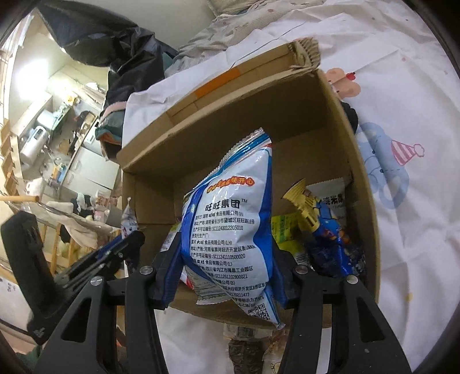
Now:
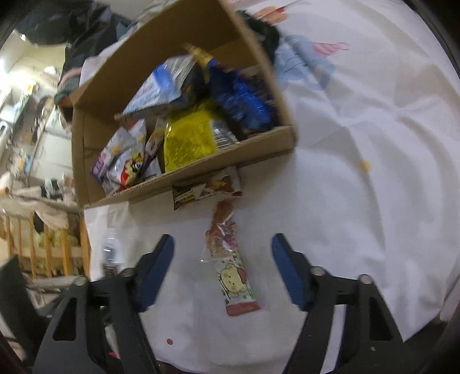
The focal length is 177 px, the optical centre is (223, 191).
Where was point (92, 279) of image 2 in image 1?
hidden
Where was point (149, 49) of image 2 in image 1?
[220, 134]
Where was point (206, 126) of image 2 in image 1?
hidden
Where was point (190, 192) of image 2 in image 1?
hidden
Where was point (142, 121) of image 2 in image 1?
hidden
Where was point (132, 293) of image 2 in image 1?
on the gripper
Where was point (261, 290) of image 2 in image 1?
out of view
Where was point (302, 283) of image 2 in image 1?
on the gripper
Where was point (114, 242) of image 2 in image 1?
hidden
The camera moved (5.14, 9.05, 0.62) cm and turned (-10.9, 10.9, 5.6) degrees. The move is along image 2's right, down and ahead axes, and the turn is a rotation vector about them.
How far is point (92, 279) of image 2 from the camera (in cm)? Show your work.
In image 1: hidden, so can't triangulate
Depth ~ 29.0 cm
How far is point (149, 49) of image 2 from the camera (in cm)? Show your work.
In image 1: (220, 134)
Lens distortion: too large to triangulate
Depth ~ 15.9 cm
